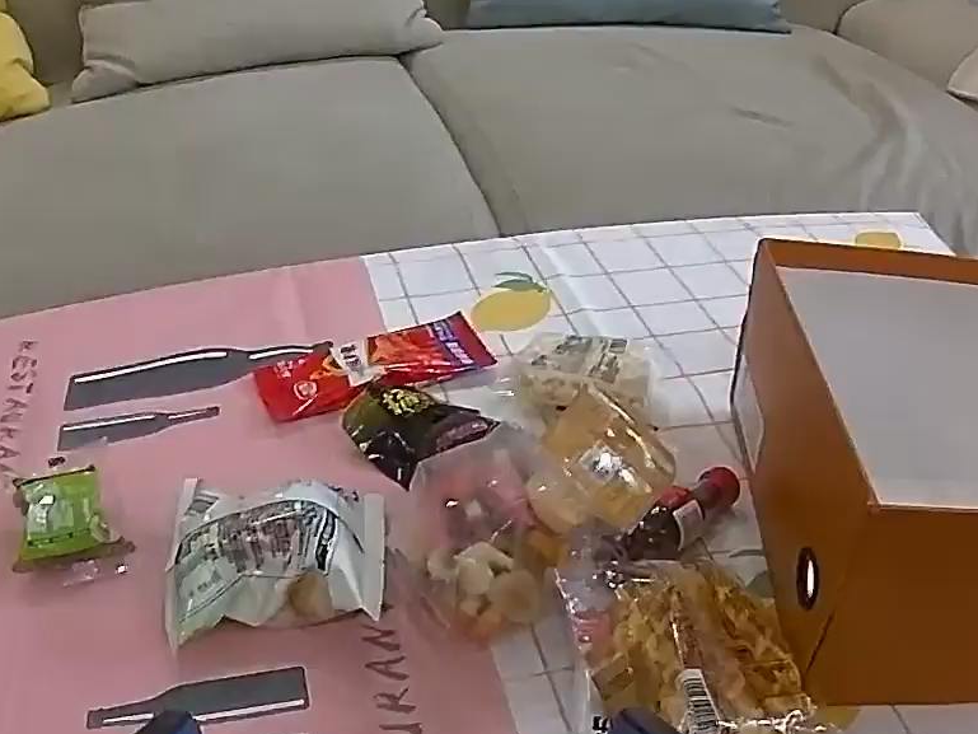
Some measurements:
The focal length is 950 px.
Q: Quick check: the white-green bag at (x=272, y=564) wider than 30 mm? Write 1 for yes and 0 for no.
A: 1
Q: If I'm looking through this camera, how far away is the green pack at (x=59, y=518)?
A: 45.0 cm
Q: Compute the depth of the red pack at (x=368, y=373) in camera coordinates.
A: 55.5 cm
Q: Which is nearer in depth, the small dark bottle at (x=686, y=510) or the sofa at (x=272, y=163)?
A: The small dark bottle
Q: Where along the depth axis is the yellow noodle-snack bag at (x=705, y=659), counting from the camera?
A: 35.3 cm
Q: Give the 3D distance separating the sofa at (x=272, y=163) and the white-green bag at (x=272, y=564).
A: 53.1 cm
